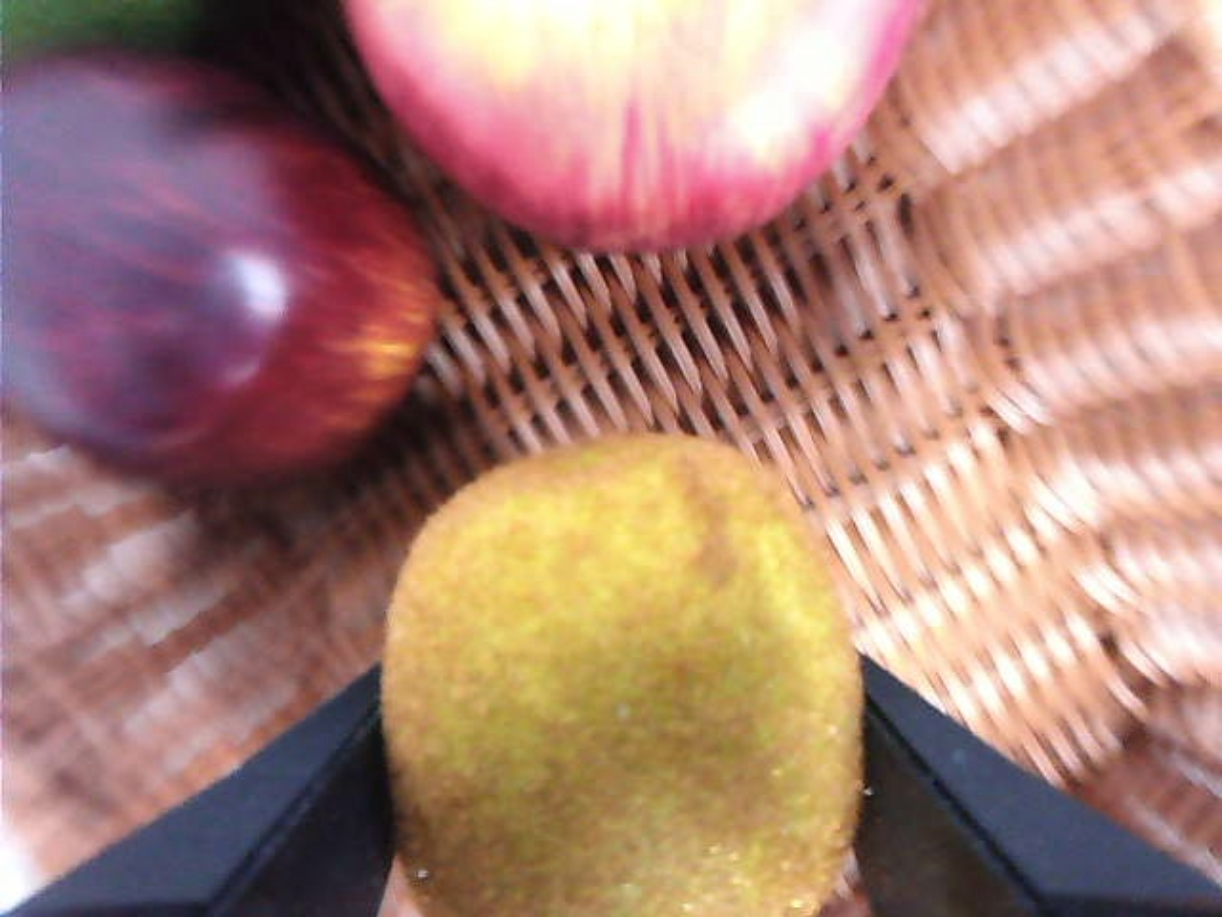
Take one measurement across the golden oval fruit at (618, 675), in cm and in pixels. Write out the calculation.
Actual size ≈ 5.1 cm
Edges: (382, 675), (860, 675)
Size in the image = 860 − 382 = 478 px
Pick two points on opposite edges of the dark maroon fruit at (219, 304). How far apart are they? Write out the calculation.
Actual size ≈ 5.4 cm
Edges: (219, 69), (219, 480)
Size in the image = 480 − 69 = 411 px
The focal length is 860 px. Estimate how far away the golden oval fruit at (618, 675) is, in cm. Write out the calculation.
Distance from the camera = focal length × actual size ÷ size in the image = 860 × 5.1 ÷ 478 = 9.2 cm
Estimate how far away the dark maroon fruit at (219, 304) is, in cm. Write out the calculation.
Distance from the camera = focal length × actual size ÷ size in the image = 860 × 5.4 ÷ 411 = 11.3 cm
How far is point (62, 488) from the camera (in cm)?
14.3
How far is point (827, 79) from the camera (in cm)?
8.9
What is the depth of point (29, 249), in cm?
10.3
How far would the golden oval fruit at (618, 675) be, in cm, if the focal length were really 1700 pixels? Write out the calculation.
Distance from the camera = focal length × actual size ÷ size in the image = 1700 × 5.1 ÷ 478 = 18.1 cm
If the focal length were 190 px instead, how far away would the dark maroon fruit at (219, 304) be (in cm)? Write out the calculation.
Distance from the camera = focal length × actual size ÷ size in the image = 190 × 5.4 ÷ 411 = 2.5 cm
